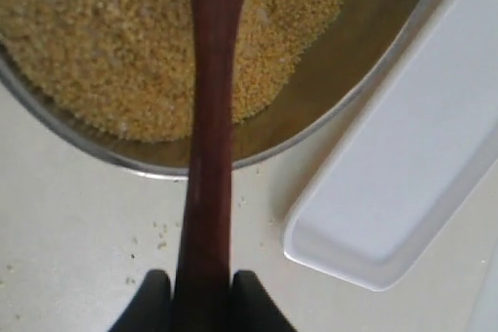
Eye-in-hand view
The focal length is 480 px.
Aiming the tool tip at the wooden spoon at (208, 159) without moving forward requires zero centimetres right and four centimetres up.
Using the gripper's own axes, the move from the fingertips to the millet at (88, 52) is three centimetres left, six centimetres up and one centimetre forward.
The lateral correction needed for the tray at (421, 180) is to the right.
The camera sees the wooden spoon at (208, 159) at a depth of eleven centimetres.
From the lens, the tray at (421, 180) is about thirty-five centimetres away.
